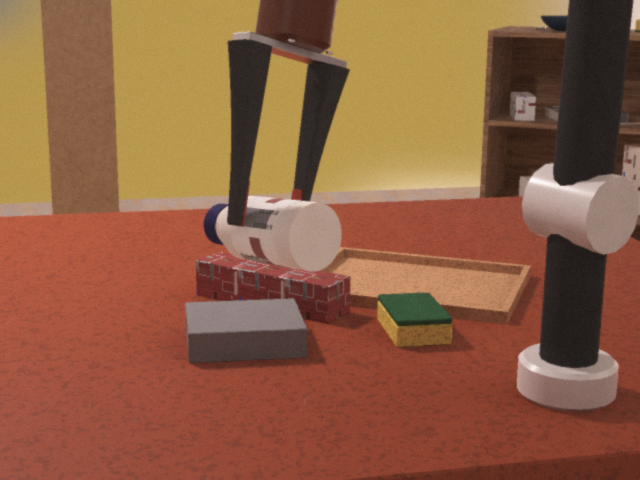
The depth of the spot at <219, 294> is 46.8 in.
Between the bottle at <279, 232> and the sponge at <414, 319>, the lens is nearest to the bottle.
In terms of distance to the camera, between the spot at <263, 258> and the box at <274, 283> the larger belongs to the box at <274, 283>.
